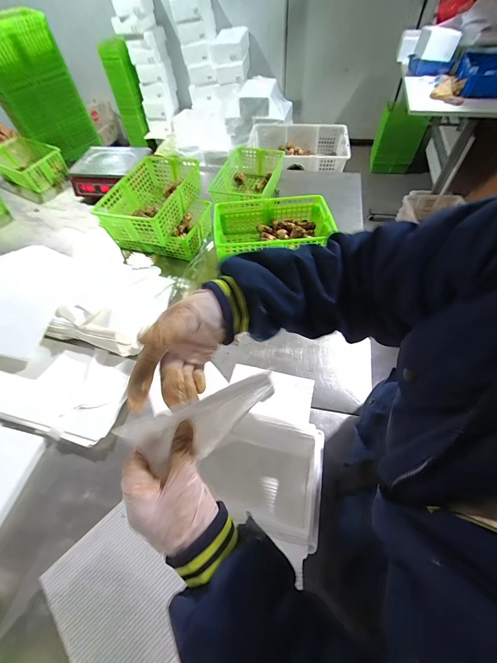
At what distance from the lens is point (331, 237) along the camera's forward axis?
0.360 m

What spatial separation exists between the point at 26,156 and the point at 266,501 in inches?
72.58

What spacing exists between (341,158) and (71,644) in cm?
152.9

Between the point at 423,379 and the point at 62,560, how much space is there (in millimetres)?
691

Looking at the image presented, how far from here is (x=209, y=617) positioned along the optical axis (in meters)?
0.212

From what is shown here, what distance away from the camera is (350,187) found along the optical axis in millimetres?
1061

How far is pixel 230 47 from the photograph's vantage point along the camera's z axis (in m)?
1.771

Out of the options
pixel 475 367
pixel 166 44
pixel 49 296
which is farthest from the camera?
pixel 166 44

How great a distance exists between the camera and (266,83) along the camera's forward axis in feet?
5.187

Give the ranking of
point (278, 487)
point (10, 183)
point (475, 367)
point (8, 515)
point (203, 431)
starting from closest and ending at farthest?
point (475, 367)
point (203, 431)
point (278, 487)
point (8, 515)
point (10, 183)

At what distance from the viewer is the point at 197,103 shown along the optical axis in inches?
82.40

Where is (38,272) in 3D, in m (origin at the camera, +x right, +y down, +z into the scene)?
(-0.707, -0.198, 0.923)

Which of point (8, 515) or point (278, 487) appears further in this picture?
point (8, 515)

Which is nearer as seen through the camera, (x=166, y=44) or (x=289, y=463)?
(x=289, y=463)

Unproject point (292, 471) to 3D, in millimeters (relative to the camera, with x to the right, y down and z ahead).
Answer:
(82, 265, 518)

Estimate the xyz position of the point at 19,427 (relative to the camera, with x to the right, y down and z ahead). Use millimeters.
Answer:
(-541, 227, 646)

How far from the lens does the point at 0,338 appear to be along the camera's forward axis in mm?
754

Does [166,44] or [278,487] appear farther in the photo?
[166,44]

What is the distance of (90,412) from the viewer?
0.641 metres

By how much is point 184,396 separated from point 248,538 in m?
0.138

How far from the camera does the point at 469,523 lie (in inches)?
6.84

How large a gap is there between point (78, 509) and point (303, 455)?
18.68 inches

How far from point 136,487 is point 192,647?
0.120 metres
